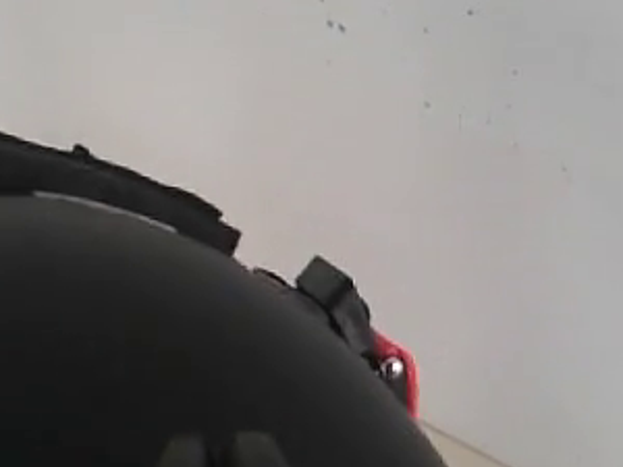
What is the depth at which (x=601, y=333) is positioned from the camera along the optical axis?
2.060 ft

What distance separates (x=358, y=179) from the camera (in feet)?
2.267

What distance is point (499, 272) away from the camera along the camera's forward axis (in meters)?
0.654

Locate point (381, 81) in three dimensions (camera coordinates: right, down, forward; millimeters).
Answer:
(42, -93, 636)

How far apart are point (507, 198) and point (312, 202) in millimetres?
161

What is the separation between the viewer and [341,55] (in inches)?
25.43

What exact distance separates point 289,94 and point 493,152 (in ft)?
0.503

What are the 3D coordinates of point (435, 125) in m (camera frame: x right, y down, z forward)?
(0.074, -0.065, 0.626)

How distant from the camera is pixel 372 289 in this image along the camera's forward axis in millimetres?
739

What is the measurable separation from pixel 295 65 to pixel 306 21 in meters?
0.034

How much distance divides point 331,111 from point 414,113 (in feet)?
0.217

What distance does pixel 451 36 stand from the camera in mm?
587

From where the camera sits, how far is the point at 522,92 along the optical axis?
0.576m

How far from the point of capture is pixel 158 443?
0.119 meters

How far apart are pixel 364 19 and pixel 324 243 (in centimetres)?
18.7

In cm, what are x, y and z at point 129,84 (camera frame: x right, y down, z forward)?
(-14.4, -11.9, 80.1)

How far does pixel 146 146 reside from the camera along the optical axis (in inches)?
32.62
